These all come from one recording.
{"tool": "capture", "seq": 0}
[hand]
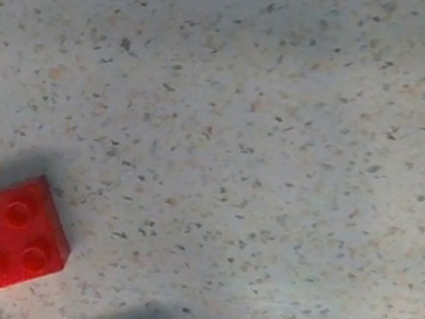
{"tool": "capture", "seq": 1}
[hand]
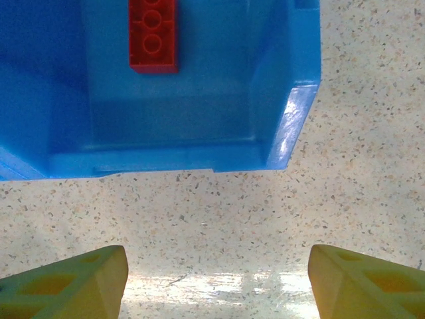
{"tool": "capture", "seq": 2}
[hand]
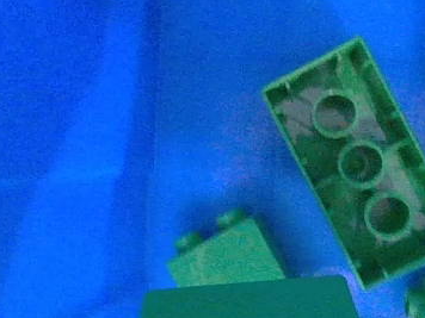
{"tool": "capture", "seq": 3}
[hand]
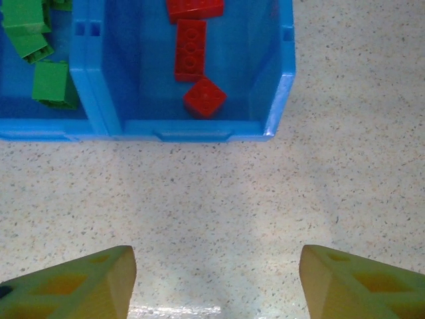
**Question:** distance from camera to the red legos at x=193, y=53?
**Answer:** 27.8 cm

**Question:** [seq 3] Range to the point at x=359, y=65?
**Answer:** 31.5 cm

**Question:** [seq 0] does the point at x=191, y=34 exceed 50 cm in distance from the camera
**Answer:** No

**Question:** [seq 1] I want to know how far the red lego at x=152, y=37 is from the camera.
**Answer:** 17.7 cm

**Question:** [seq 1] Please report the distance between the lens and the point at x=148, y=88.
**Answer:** 20.0 cm

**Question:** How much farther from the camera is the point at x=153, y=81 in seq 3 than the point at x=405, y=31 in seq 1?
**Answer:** 10.3 cm

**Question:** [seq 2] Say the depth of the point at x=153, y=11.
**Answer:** 15.8 cm

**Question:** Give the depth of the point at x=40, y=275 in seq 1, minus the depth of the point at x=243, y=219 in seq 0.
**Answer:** -14.2 cm

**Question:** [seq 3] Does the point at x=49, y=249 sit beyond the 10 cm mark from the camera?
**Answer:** Yes

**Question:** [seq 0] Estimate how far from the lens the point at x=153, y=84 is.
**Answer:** 20.1 cm

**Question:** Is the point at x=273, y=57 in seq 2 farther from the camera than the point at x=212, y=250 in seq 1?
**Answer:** No

